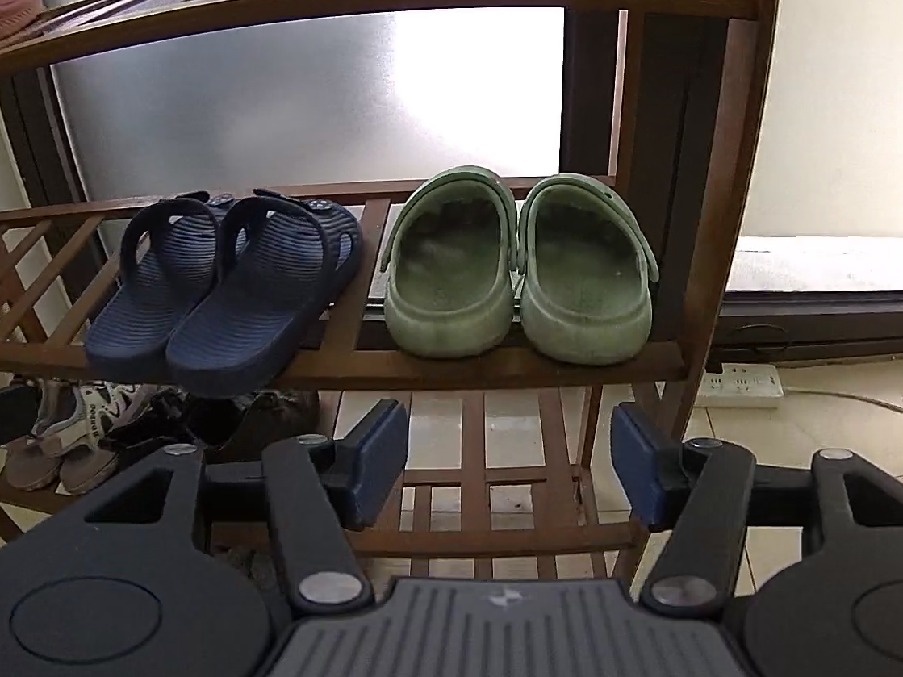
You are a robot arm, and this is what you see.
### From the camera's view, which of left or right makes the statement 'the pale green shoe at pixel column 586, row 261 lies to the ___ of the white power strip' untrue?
Right.

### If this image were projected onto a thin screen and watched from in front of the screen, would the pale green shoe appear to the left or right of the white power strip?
Left.

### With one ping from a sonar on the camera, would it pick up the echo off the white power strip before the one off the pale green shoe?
No.

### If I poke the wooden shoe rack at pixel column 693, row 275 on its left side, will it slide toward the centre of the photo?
No.

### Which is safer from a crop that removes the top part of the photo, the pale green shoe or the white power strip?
The white power strip.

